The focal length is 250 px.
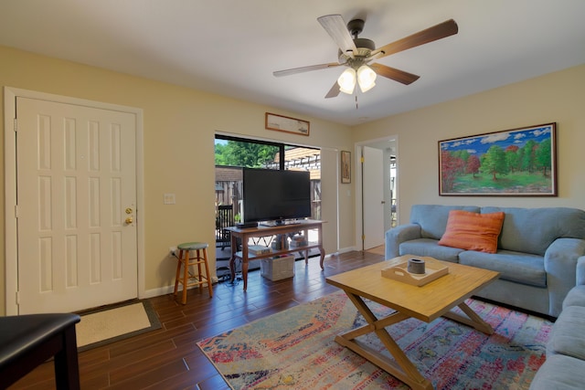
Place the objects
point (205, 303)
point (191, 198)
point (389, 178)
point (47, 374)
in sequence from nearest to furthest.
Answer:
point (47, 374), point (205, 303), point (191, 198), point (389, 178)

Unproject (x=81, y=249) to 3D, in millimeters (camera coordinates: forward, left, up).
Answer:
(2459, 2071, -539)

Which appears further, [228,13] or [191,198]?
[191,198]

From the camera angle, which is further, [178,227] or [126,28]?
[178,227]

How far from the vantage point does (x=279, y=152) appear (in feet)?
13.4

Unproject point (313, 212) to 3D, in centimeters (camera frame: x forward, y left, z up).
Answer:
(487, -40, -34)

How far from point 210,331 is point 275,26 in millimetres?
2497

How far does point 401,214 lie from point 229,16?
3615mm

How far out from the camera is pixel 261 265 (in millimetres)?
3480

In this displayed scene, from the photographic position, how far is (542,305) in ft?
7.05

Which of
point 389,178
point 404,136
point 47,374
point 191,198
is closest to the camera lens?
point 47,374

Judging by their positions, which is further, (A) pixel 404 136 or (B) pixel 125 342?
(A) pixel 404 136

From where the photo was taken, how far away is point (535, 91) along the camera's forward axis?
2.88 metres

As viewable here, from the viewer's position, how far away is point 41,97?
7.43 feet

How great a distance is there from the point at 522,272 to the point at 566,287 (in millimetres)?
267

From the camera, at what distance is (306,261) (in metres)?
3.94

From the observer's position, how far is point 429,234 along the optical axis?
3396 mm

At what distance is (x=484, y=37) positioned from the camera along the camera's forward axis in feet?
6.81

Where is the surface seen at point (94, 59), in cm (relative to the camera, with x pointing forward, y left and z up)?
(237, 187, 128)

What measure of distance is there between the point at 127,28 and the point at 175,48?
1.20 ft

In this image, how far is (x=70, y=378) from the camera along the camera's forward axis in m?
1.07

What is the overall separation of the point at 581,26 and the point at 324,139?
3021 millimetres

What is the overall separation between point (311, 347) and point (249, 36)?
8.09 ft
